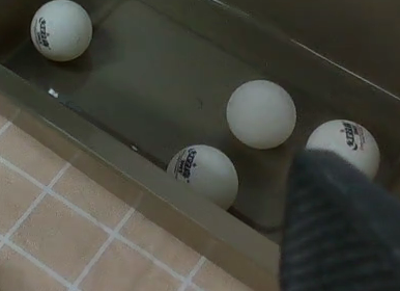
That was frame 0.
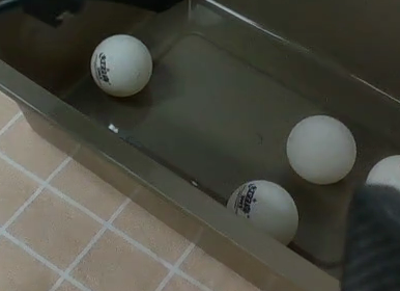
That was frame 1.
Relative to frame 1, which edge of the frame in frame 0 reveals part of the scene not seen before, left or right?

right

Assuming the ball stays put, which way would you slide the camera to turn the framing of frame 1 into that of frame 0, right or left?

right

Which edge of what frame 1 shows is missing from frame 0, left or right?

left

